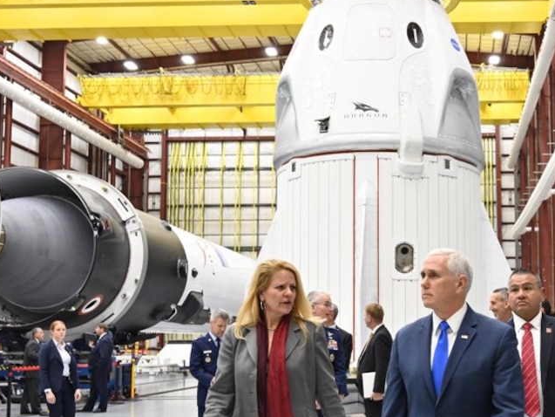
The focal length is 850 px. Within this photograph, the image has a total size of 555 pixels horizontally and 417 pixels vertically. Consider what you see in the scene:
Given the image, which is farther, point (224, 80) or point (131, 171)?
point (131, 171)

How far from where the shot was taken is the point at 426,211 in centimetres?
1006

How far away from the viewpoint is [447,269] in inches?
114

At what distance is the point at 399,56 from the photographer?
33.6 ft

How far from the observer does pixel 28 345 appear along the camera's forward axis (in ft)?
41.8

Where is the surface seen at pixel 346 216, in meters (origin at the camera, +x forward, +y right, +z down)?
(10.09, 0.82, 0.10)

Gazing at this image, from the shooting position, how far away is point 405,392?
2.94 m

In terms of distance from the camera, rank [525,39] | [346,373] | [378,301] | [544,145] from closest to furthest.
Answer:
[346,373] < [378,301] < [544,145] < [525,39]

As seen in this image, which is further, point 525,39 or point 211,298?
point 525,39

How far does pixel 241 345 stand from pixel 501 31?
16.7 m

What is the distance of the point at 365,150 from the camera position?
10065mm

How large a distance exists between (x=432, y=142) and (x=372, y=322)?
3604 mm

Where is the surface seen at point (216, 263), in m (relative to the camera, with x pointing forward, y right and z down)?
(18.81, -1.31, 1.21)

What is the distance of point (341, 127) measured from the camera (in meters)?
10.2

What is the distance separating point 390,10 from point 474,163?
217 centimetres

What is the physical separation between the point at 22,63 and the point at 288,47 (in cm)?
933

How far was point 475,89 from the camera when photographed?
36.1 feet

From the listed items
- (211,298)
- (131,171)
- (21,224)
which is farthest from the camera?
(131,171)

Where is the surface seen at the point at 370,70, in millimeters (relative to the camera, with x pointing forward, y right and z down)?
(10167, 1115, -1641)

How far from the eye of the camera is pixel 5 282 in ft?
40.3

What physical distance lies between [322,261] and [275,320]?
22.4ft

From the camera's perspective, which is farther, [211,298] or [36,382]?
[211,298]

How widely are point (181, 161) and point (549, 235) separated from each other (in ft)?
53.5
